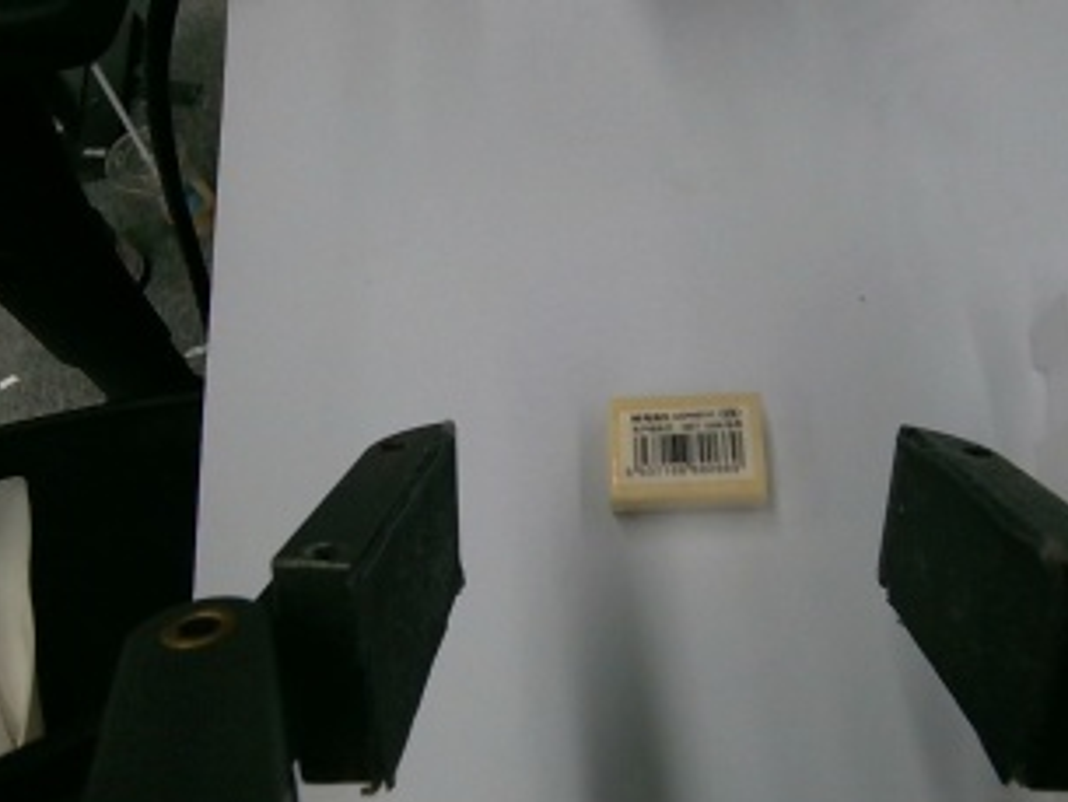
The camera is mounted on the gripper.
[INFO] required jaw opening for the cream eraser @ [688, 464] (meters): 0.032
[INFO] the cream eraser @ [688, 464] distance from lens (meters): 0.157
